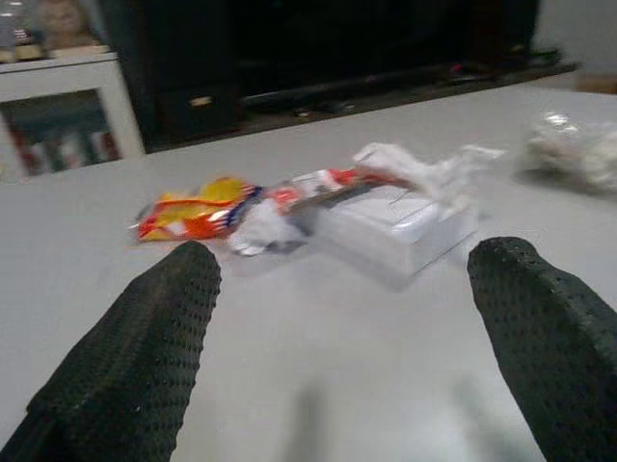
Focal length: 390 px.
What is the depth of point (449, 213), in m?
0.327
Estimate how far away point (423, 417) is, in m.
0.196
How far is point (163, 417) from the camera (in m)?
0.068
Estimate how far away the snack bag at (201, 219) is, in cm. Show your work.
Real size ~ 4.5 cm
Opposite edges: (195, 195), (207, 238)
Size in pixels = sqrt((207 - 195)**2 + (238 - 195)**2) = 45 px
Distance = focal length * real size / size in pixels = 390 * 4.5 / 45 = 39.0 cm
